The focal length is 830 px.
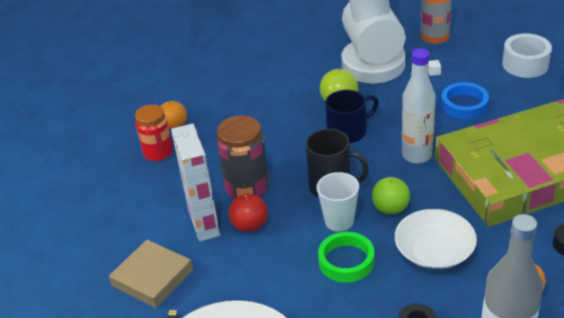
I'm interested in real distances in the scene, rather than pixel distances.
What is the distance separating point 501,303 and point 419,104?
0.511m

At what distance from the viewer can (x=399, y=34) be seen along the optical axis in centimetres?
175.5

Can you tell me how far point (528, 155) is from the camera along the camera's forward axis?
1.506 metres

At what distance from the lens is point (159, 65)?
6.334 ft

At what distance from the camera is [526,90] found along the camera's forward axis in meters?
1.751

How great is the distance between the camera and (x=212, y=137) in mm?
1711

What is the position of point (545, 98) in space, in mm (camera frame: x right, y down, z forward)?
(553, -127, 1726)

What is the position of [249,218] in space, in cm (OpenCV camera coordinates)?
(-5.6, 10.4, 145.3)

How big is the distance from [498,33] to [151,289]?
1.040 metres

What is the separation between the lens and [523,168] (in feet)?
4.859

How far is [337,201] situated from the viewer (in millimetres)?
1415

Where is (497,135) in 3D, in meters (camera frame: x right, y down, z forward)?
(0.408, -0.044, 1.556)

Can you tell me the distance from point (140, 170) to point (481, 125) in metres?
0.669

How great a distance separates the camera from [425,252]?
4.641 feet

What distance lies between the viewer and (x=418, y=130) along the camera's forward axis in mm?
1550

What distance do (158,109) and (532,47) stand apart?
2.740ft

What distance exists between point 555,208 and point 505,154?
13.4 centimetres
